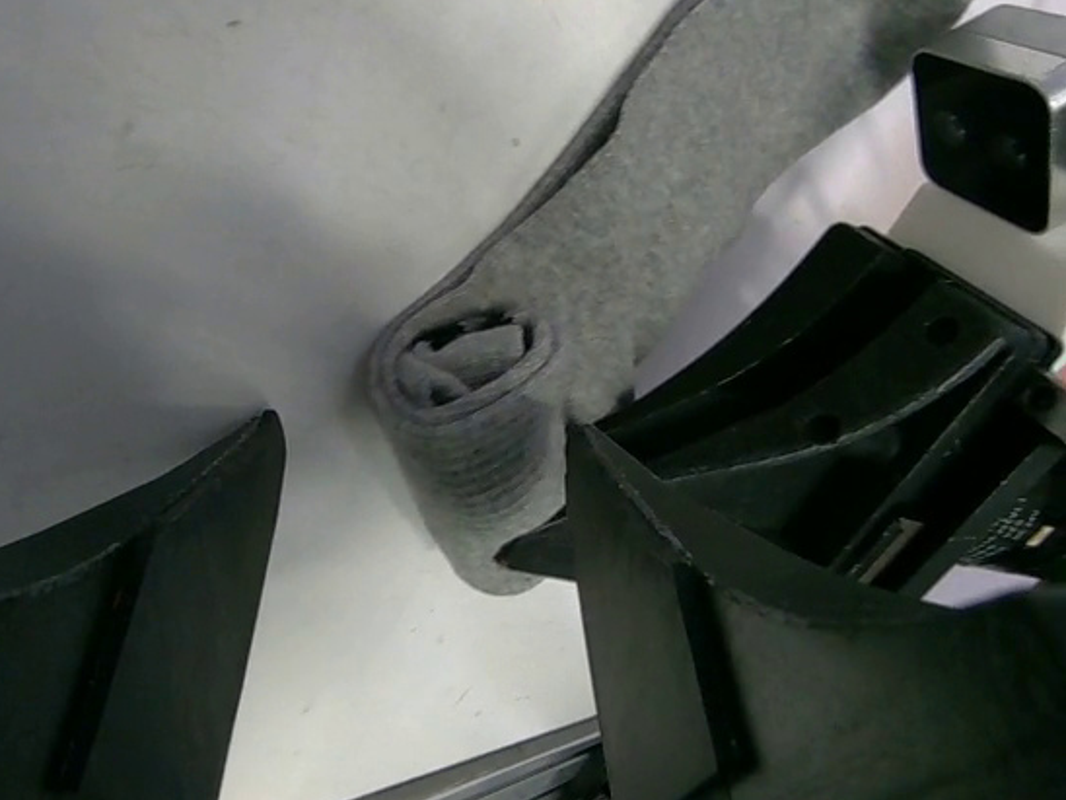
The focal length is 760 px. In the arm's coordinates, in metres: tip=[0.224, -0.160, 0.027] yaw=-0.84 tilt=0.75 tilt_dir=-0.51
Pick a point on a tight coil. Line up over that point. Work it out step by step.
Tight coil: at (469, 382)
Spot straight below the gripper: (389, 407)
Offset right in the picture ≈ 0.018 m
Offset up in the picture ≈ 0.000 m
Picture right, in the arm's axes = (cos(yaw), sin(yaw)) = (cos(-0.84), sin(-0.84)) = (0.667, -0.745)
Picture up, in the arm's axes = (-sin(yaw), cos(yaw)) = (0.745, 0.667)
Move = offset right × picture right + offset up × picture up = 0.018 × (0.667, -0.745) + 0.000 × (0.745, 0.667) = (0.012, -0.013) m
Target = tip + move = (0.224, -0.160) + (0.012, -0.013) = (0.236, -0.173) m
Length of the move = √(0.012² + (-0.013)²) = 0.018 m
Lined up before moving (within 0.02 m)? 0.018 < 0.02, so yes
